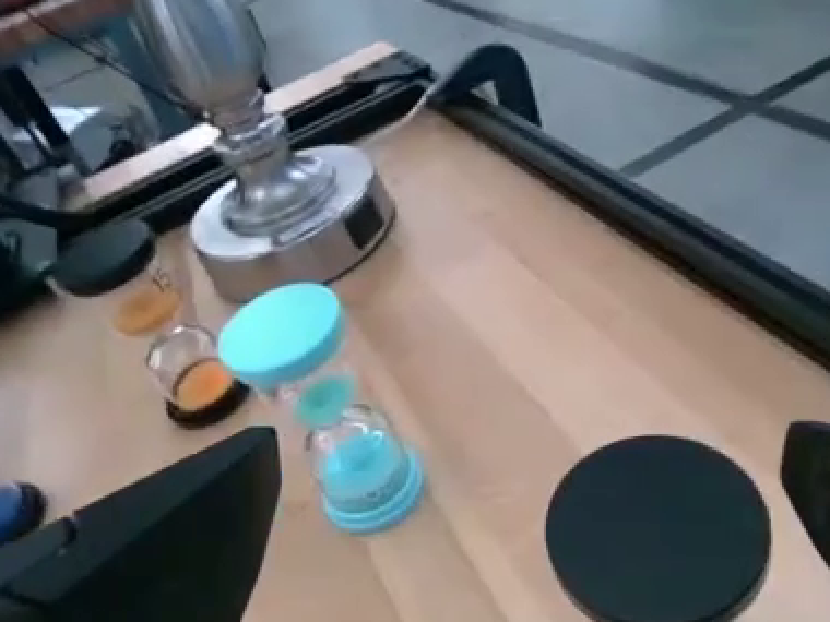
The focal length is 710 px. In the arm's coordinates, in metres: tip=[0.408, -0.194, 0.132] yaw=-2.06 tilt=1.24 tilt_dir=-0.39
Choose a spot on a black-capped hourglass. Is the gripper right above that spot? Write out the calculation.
Black-capped hourglass: at (662, 524)
Going straight down, the gripper lands at: (596, 613)
Gap right in the image: about 0.017 m
Gap up in the image: about 0.017 m
Image right, in the arm's axes = (cos(yaw), sin(yaw)) = (cos(-2.06), sin(-2.06)) = (-0.470, -0.883)
Image up, in the arm's axes = (-sin(yaw), cos(yaw)) = (0.883, -0.470)
Move = gap right * image right + gap up * image up = 0.017 * (-0.470, -0.883) + 0.017 * (0.883, -0.470) = (0.007, -0.023) m
Target = tip + move = (0.408, -0.194) + (0.007, -0.023) = (0.415, -0.217) m
Length of the move = sqrt(0.007^2 + (-0.023)^2) = 0.024 m
Lined up (within 0.02 m)? 0.024 >= 0.02, so no
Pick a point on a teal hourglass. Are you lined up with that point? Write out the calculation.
Teal hourglass: at (326, 411)
Going straight down, the gripper lands at: (596, 613)
Gap right in the image: about -0.091 m
Gap up in the image: about 0.110 m
Image right, in the arm's axes = (cos(yaw), sin(yaw)) = (cos(-2.06), sin(-2.06)) = (-0.470, -0.883)
Image up, in the arm's axes = (-sin(yaw), cos(yaw)) = (0.883, -0.470)
Move = gap right * image right + gap up * image up = -0.091 * (-0.470, -0.883) + 0.110 * (0.883, -0.470) = (0.140, 0.029) m
Target = tip + move = (0.408, -0.194) + (0.140, 0.029) = (0.548, -0.165) m
Length of the move = sqrt(0.140^2 + 0.029^2) = 0.143 m
Lined up (within 0.02 m)? 0.143 >= 0.02, so no
